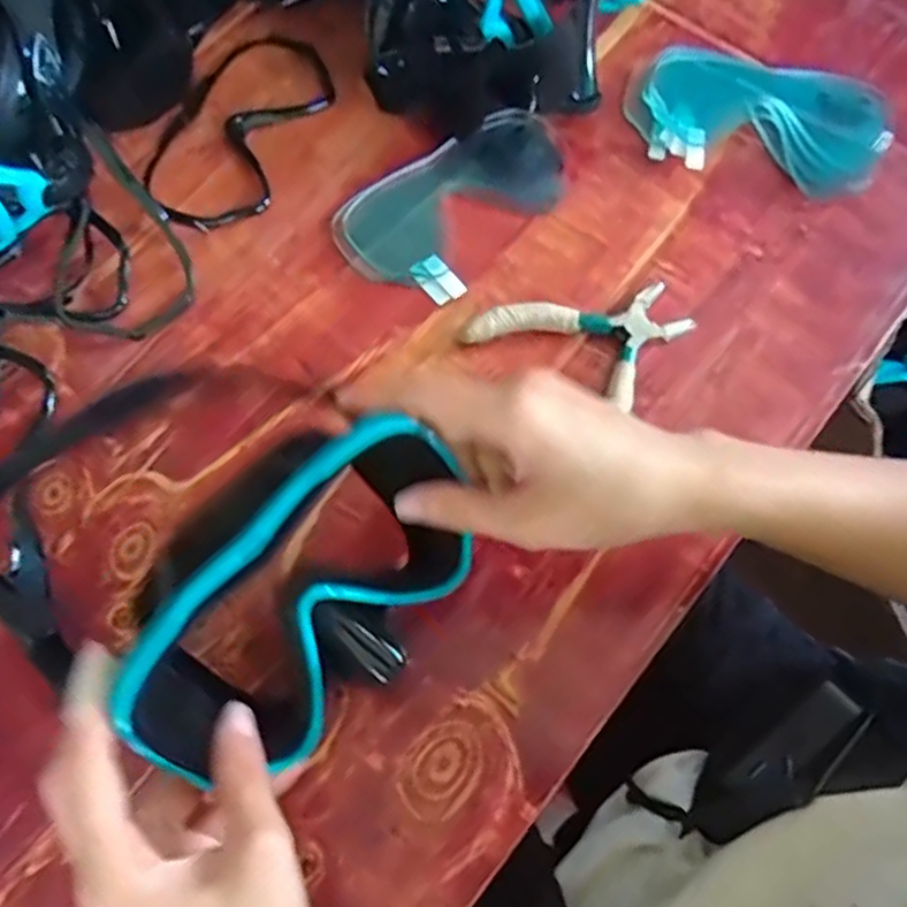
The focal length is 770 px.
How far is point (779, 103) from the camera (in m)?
0.49
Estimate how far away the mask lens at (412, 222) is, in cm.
48.2
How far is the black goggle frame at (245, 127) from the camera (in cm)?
49.6
